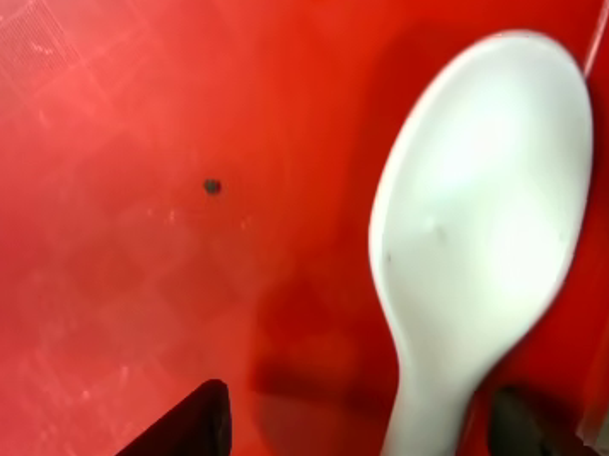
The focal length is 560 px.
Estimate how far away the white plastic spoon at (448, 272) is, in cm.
8.6
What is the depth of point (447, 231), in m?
0.084
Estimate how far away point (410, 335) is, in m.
0.087
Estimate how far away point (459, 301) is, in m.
0.086
